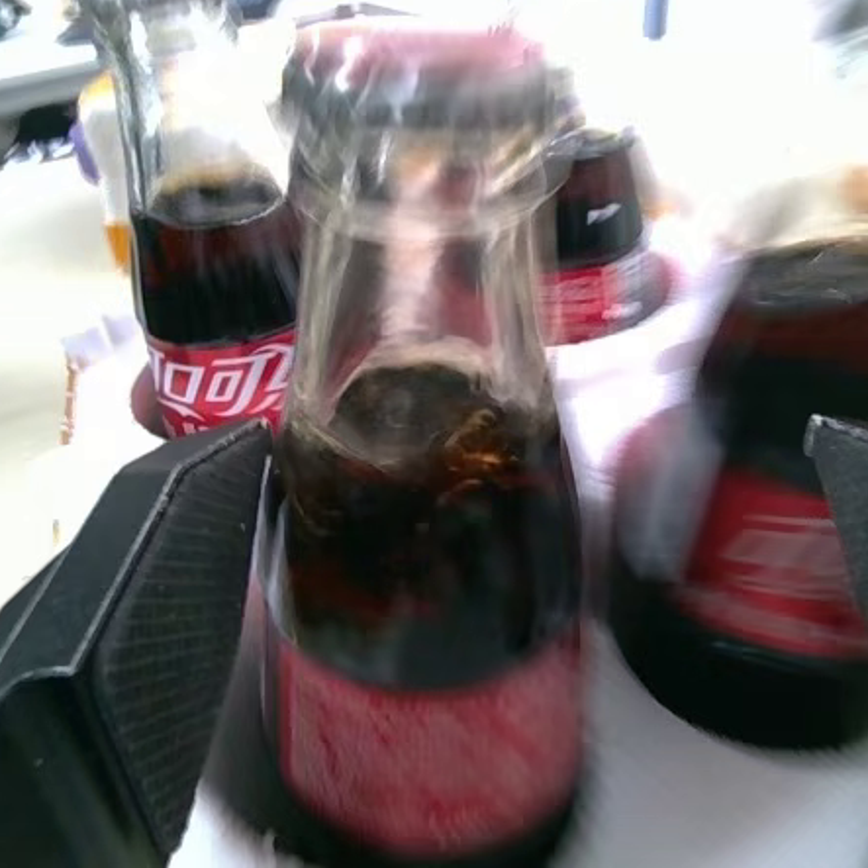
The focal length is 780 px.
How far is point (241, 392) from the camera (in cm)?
18.1
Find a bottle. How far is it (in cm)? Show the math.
Pixel: (422, 559)
Endpoints: (275, 444), (561, 444)
Apparent size = 561 − 275 = 286 px
True size ≈ 3.8 cm
Distance from the camera = focal length × true size ÷ apparent size = 780 × 3.8 ÷ 286 = 10.4 cm
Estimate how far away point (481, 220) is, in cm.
8.9
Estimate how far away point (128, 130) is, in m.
0.17
